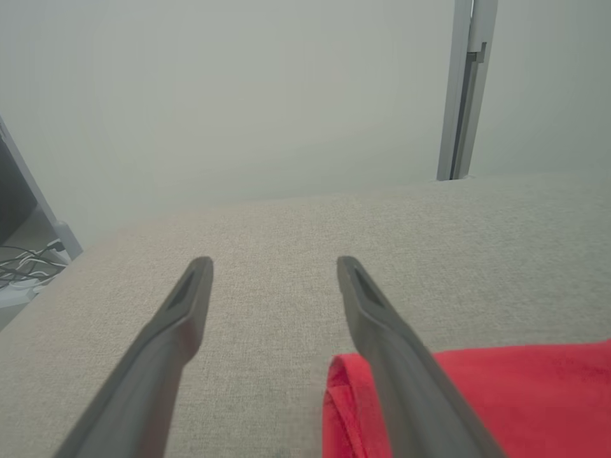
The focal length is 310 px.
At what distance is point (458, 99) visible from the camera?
58.9 centimetres

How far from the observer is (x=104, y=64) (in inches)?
22.25

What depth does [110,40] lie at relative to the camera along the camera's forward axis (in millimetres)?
544

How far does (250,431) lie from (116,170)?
0.69m

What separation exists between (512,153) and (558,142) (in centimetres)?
9.0

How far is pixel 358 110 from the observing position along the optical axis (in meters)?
0.63

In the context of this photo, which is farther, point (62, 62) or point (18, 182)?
point (18, 182)

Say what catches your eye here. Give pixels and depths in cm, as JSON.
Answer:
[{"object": "wall", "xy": [255, 96], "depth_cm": 60.9}]

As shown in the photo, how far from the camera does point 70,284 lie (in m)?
0.32

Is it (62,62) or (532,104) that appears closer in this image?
(62,62)

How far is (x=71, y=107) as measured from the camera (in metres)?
0.60

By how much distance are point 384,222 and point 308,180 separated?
39.3cm

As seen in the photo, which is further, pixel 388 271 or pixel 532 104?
pixel 532 104

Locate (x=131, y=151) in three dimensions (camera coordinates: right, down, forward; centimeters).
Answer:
(-38.4, -17.2, 65.8)

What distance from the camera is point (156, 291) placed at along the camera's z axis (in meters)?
0.28

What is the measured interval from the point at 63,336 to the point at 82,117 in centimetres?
55.8

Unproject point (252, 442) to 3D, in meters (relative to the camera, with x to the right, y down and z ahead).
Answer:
(-0.028, 0.114, 0.167)

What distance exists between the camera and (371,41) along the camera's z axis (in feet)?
1.85
